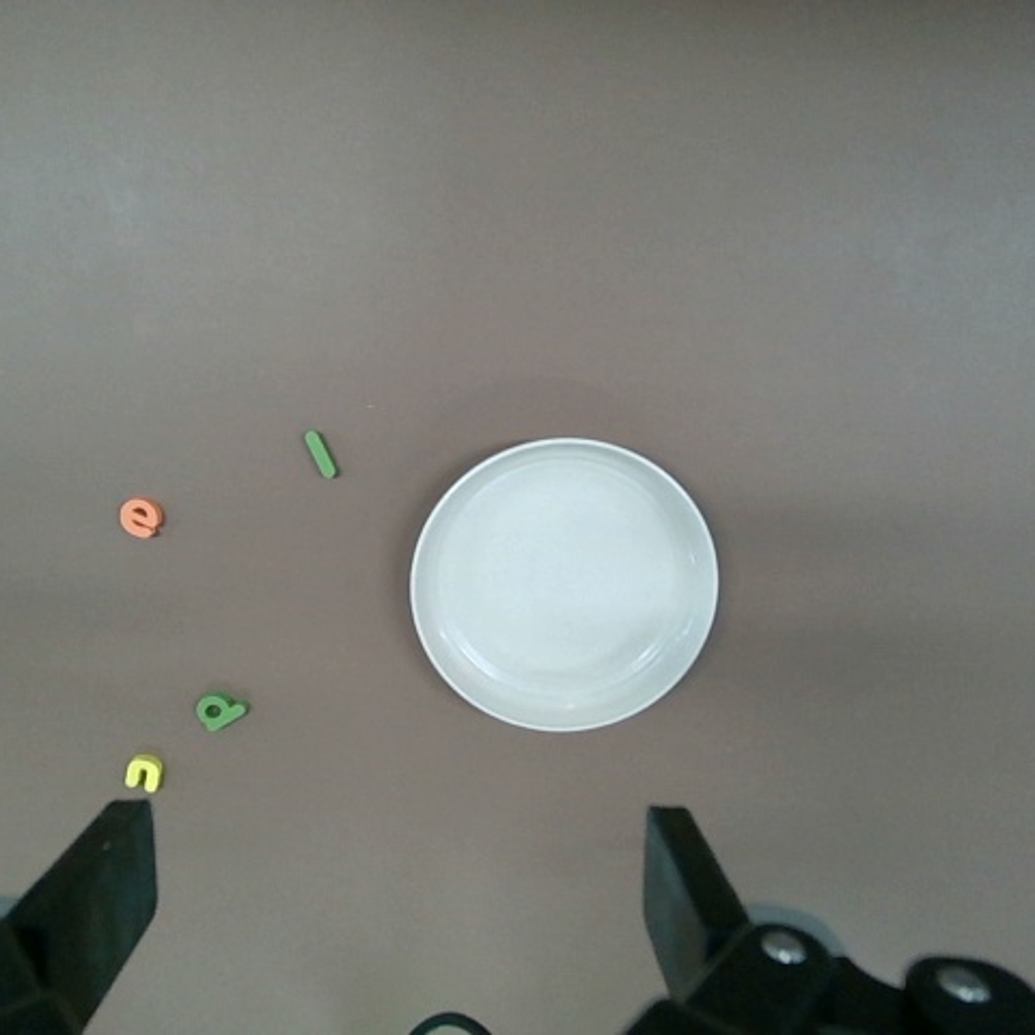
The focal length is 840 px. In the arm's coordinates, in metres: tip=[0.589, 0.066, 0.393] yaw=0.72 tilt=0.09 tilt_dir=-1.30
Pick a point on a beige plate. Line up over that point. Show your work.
Beige plate: pixel (566, 585)
Where the gripper would land: (462, 498)
Gap right in the picture ≈ 0.069 m
Gap up in the picture ≈ -0.063 m
Picture right, in the arm's axes = (cos(yaw), sin(yaw)) = (cos(0.72), sin(0.72)) = (0.752, 0.659)
Picture up, in the arm's axes = (-sin(yaw), cos(yaw)) = (-0.659, 0.752)
Move = gap right × picture right + gap up × picture up = 0.069 × (0.752, 0.659) + (-0.063) × (-0.659, 0.752) = (0.093, -0.002) m
Target = tip + move = (0.589, 0.066) + (0.093, -0.002) = (0.682, 0.064) m
Length of the move = √(0.093² + (-0.002)²) = 0.093 m
Lined up already (within 0.02 m)? 0.093 ≥ 0.02, so no
